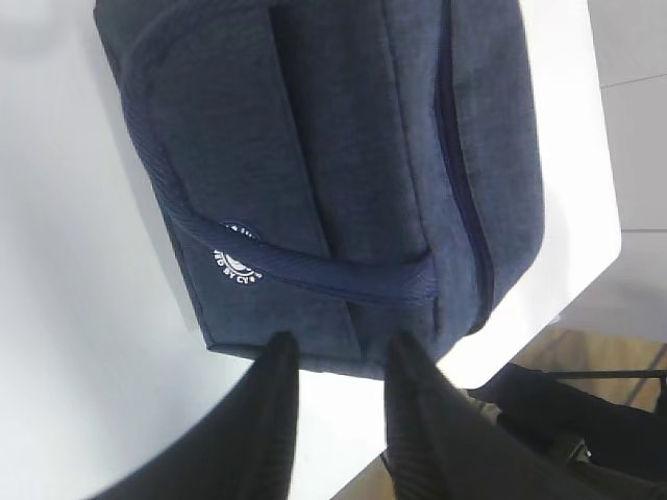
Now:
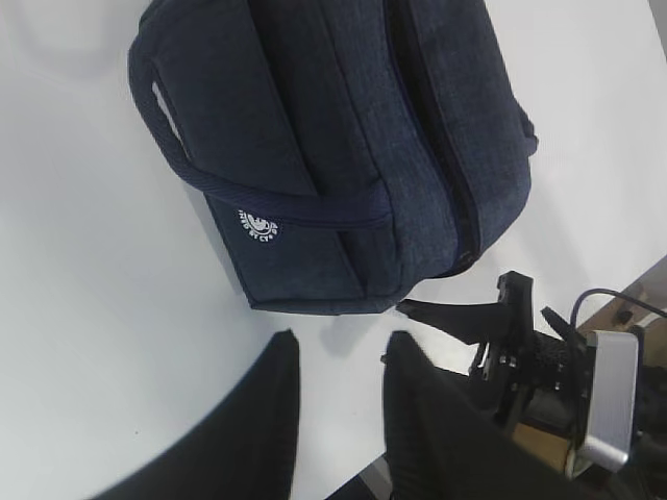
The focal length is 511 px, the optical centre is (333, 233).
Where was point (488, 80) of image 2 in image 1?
[517, 133]
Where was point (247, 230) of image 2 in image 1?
[221, 267]
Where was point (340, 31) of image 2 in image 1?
[405, 75]
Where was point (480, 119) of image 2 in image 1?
[507, 175]
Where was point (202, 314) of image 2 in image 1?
[148, 356]
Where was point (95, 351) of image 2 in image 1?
[12, 409]
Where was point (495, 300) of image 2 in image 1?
hidden
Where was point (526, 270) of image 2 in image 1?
hidden
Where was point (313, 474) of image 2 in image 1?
out of view
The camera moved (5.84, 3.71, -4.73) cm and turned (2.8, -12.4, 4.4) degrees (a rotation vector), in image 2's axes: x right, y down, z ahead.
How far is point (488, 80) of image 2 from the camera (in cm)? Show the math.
In image 1: (517, 133)
Lens distortion: small
Corrected for the turn = (517, 133) rotated by (-2.8, 12.4, -4.4) degrees = (644, 130)
Disparity in x = 644 - 488 = 156 px
Pixels from centre = 644 - 333 = 311 px
Depth = (focal length * move right - pixels from centre * move ahead) / disparity = (511 * 5.84 - 311 * (-4.73)) / 156 = (2984.24 - (-1471.03)) / 156 = 4455.27 / 156 = 28.6 cm
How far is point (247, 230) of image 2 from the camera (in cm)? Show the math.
In image 1: (221, 267)
Lens distortion: small
Corrected for the turn = (221, 267) rotated by (-2.8, 12.4, -4.4) degrees = (337, 295)
Disparity in x = 337 - 247 = 90 px
Pixels from centre = 337 - 333 = 4 px
Depth = (focal length * move right - pixels from centre * move ahead) / disparity = (511 * 5.84 - 4 * (-4.73)) / 90 = (2984.24 - (-18.92)) / 90 = 3003.16 / 90 = 33.4 cm
